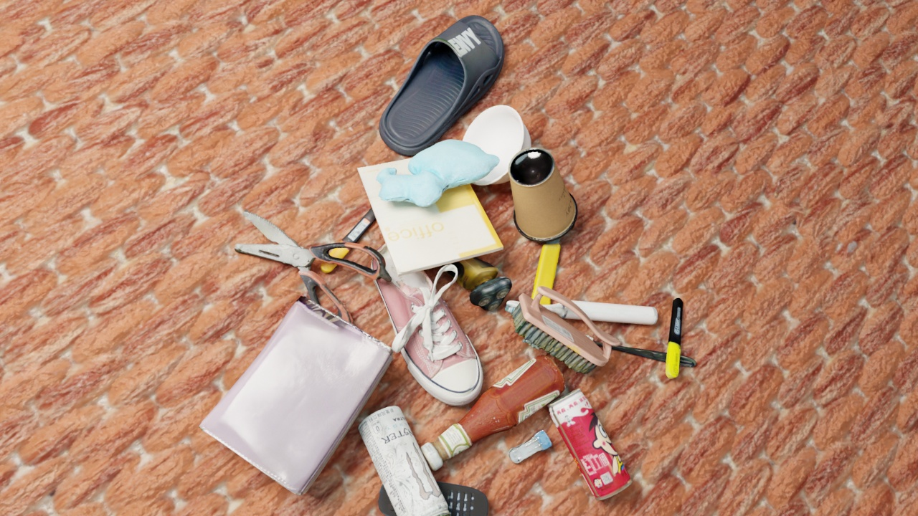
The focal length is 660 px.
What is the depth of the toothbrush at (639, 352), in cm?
92.2
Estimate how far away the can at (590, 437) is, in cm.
85.3
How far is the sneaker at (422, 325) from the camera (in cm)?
85.2
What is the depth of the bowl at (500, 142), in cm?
94.9
